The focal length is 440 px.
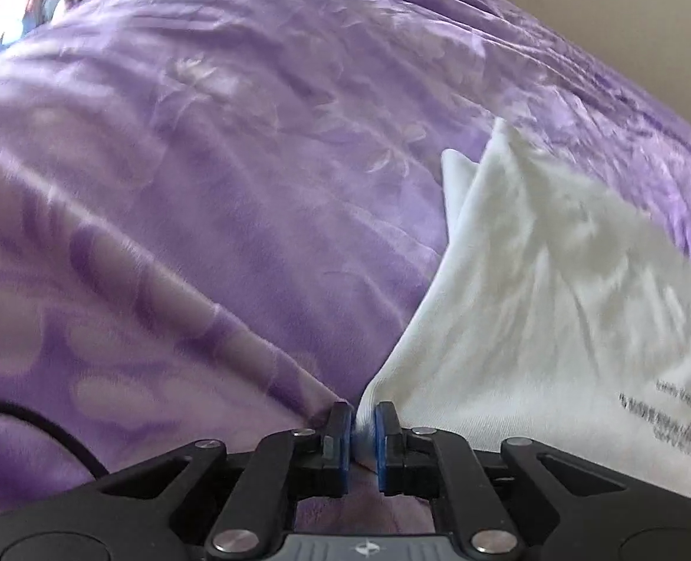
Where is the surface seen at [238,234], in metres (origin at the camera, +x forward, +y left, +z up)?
(0.169, 0.042, 0.018)

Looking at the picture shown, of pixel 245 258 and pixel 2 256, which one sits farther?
pixel 245 258

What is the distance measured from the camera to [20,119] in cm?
13.7

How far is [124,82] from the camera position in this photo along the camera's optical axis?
0.189 m

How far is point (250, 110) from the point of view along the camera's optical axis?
0.234 meters

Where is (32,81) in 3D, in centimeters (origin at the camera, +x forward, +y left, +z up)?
(15.9, 15.4, 10.0)

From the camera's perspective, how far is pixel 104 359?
11.3cm

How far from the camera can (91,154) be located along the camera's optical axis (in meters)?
0.149

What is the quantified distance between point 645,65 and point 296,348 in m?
2.002

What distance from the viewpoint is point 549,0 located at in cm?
136.2

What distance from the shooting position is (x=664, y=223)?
0.401 meters

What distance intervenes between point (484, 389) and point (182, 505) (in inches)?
5.20

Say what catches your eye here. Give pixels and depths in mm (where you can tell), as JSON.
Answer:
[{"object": "white T-shirt", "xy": [570, 316], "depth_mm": 221}, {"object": "black cable", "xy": [12, 408]}]

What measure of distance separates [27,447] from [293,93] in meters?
0.249

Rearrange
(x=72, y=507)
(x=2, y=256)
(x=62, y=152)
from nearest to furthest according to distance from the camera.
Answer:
(x=72, y=507) → (x=2, y=256) → (x=62, y=152)

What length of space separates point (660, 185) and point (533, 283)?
41.7 centimetres

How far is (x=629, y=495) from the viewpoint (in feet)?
0.199

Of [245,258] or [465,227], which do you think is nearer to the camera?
[245,258]
